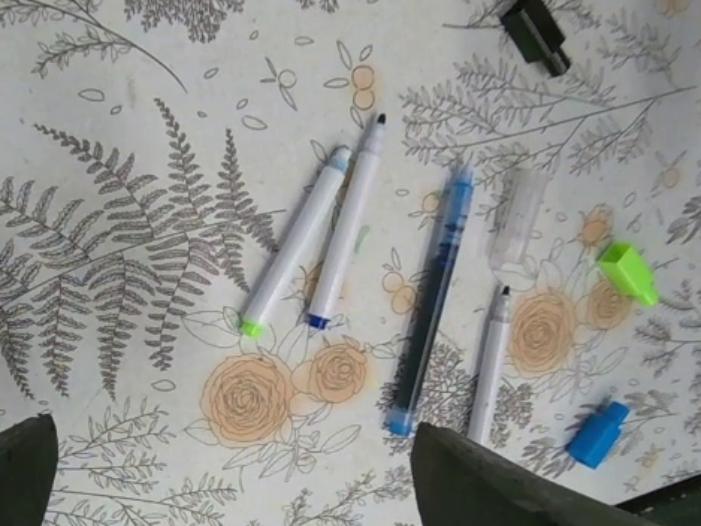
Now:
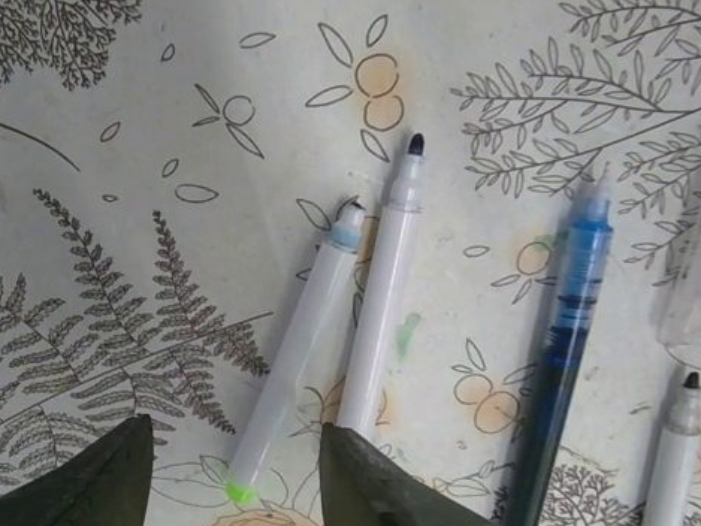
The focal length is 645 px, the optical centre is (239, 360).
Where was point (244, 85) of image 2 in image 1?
[292, 65]
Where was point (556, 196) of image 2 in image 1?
[444, 168]
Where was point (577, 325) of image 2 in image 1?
[454, 243]
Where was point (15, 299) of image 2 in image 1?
[124, 170]
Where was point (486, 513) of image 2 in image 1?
[392, 372]
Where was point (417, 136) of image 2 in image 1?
[382, 115]
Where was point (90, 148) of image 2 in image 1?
[196, 80]
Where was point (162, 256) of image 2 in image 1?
[226, 159]
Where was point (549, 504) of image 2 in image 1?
[428, 370]
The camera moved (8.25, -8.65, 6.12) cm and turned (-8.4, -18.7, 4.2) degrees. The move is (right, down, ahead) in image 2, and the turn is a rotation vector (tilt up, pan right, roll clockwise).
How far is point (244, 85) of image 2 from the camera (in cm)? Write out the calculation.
In image 1: (292, 65)
Lens distortion: small
With the camera's turn undone = (292, 65) rotated by (8.4, 18.7, -4.2) degrees = (503, -103)
Shift in x = 503 - 244 = 259 px
Pixels from centre = 503 - 239 = 264 px
Depth = (focal length · move right - pixels from centre · move ahead) / shift = (645 · 8.25 - 264 · 6.12) / 259 = (5321.25 - 1615.68) / 259 = 3705.57 / 259 = 14.3 cm
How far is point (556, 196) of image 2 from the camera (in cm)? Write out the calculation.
In image 1: (444, 168)
Lens distortion: small
With the camera's turn undone = (444, 168) rotated by (8.4, 18.7, -4.2) degrees = (715, -17)
Shift in y = -17 - 196 = -213 px
Pixels from centre = -17 - 360 = -377 px
Depth = (focal length · move down - pixels from centre · move ahead) / shift = (645 · (-8.65) - (-377) · 6.12) / (-213) = (-5579.25 - (-2307.24)) / (-213) = -3272.01 / (-213) = 15.4 cm
